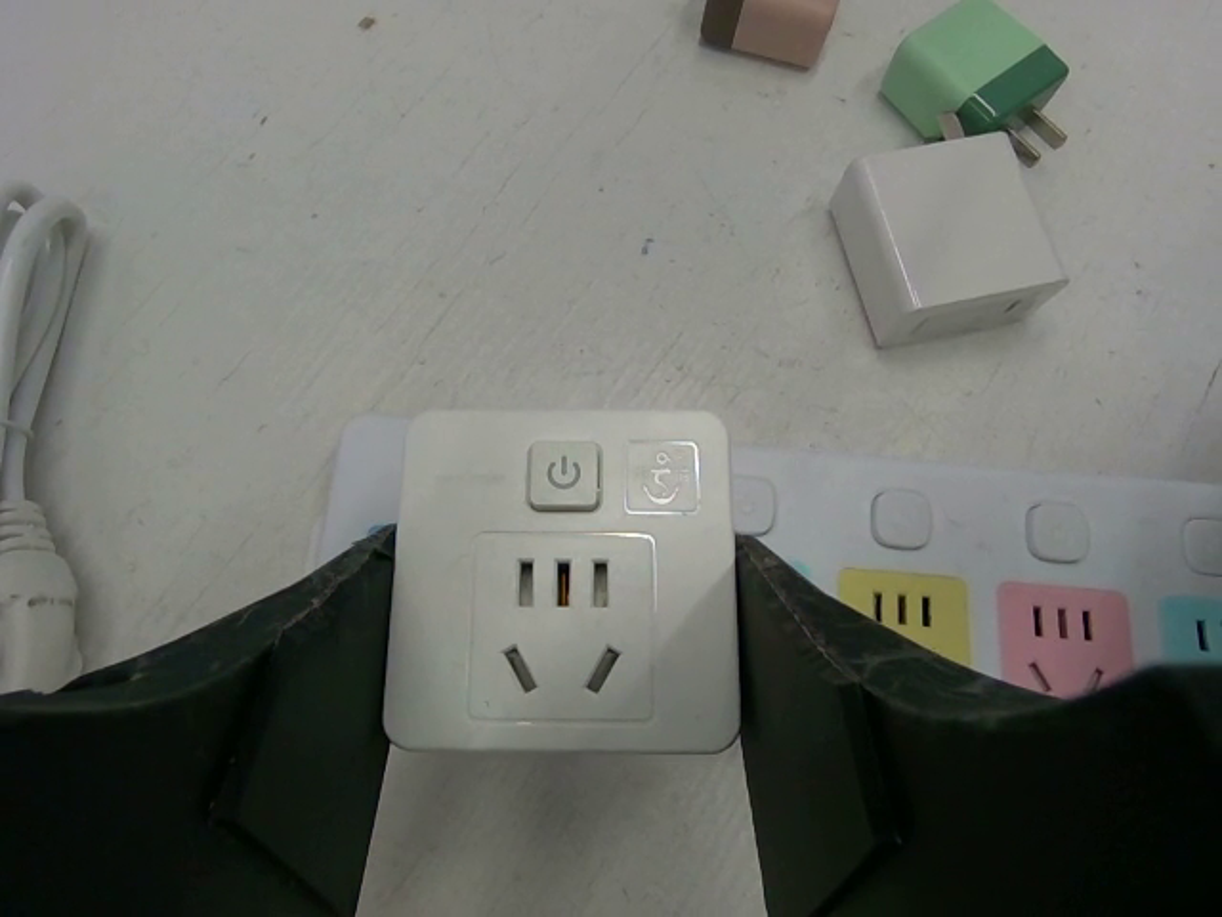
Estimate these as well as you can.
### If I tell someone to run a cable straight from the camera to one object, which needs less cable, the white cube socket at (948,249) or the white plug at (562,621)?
The white plug.

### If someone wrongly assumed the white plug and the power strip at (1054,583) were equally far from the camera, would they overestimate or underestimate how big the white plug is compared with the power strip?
Overestimate.

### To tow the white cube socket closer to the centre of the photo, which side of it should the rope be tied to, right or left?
Left.

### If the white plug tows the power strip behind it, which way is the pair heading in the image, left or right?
Left.

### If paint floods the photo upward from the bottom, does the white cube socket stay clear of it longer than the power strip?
Yes.

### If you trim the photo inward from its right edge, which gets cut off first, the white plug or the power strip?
The power strip.

